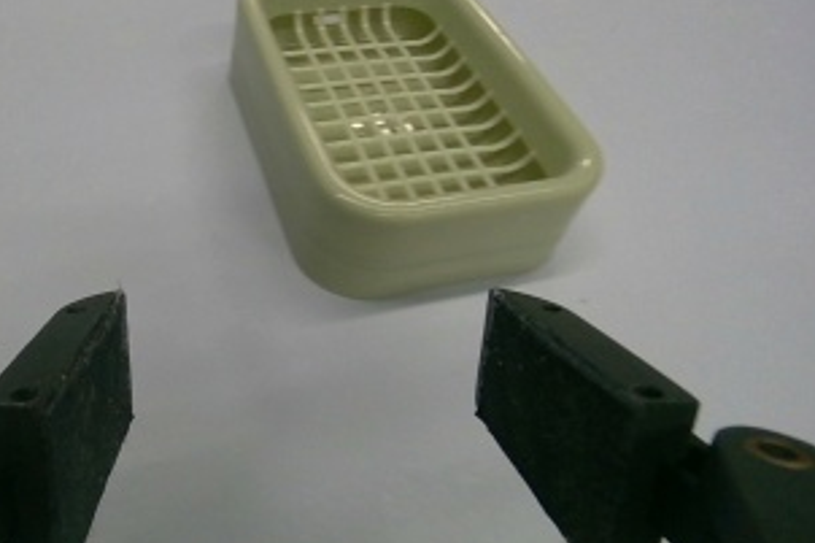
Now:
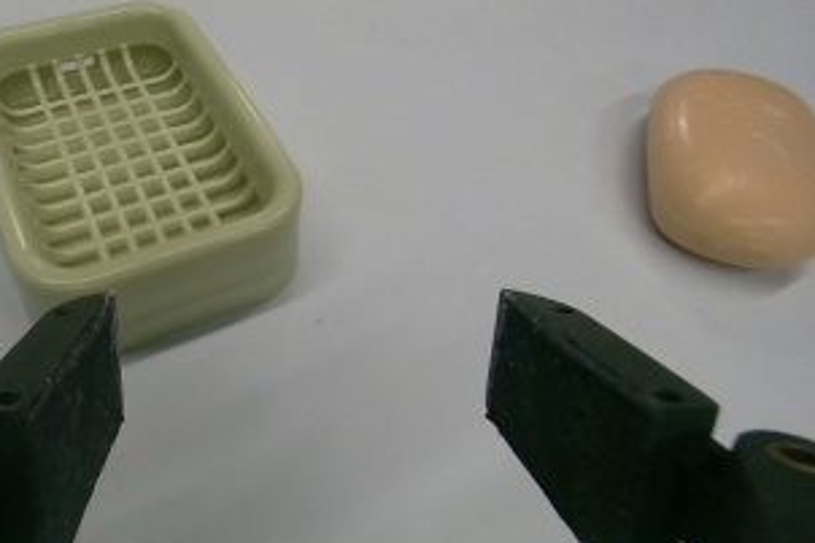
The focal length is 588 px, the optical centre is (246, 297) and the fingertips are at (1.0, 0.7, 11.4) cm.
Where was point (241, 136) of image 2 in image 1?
[523, 103]
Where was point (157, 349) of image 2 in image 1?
[411, 303]
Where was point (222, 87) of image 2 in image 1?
[502, 54]
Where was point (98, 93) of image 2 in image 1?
[359, 47]
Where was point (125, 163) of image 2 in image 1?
[394, 115]
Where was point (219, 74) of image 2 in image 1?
[498, 41]
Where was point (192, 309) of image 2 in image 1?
[460, 266]
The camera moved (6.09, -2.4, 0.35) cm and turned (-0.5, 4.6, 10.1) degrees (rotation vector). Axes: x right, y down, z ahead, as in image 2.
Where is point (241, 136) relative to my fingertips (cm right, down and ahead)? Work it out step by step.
Same point in image 1: (523, 103)
Lens distortion: small
With the camera's turn undone = (523, 103) rotated by (0.5, -4.6, -10.1) degrees = (431, 63)
Shift in x = 431 − 241 = 190 px
Pixels from centre = 431 − 246 = 185 px
Depth = (focal length × move right − pixels from centre × move ahead) ÷ shift = (588 × 6.09 − 185 × 0.35) ÷ 190 = (3580.92 − 64.75) ÷ 190 = 3516.17 ÷ 190 = 18.5 cm
Right of the camera = (x − centre x) × depth ÷ focal length = (241 − 246) × 18.5 ÷ 588 = -0.2 cm
Down from the camera = (y − centre y) × depth ÷ focal length = (136 − 297) × 18.5 ÷ 588 = -5.1 cm
Offset = (right, down, depth) − fingertips = (-0.2, -5.1, 18.5) − (1.0, 0.7, 11.4) = (-1.2, -5.8, 7.1) cm
Is that point where the fingertips would close? no
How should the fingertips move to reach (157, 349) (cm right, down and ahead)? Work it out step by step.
Same point in image 1: (411, 303)
Lens distortion: small
With the camera's turn undone = (411, 303) rotated by (0.5, -4.6, -10.1) degrees = (359, 273)
Shift in x = 359 − 157 = 202 px
Pixels from centre = 359 − 246 = 113 px
Depth = (focal length × move right − pixels from centre × move ahead) ÷ shift = (588 × 6.09 − 113 × 0.35) ÷ 202 = (3580.92 − 39.55) ÷ 202 = 3541.37 ÷ 202 = 17.5 cm
Right of the camera = (x − centre x) × depth ÷ focal length = (157 − 246) × 17.5 ÷ 588 = -2.6 cm
Down from the camera = (y − centre y) × depth ÷ focal length = (349 − 297) × 17.5 ÷ 588 = 1.5 cm
Offset = (right, down, depth) − fingertips = (-2.6, 1.5, 17.5) − (1.0, 0.7, 11.4) = (-3.6, 0.8, 6.1) cm
Is that point where the fingertips would close? no
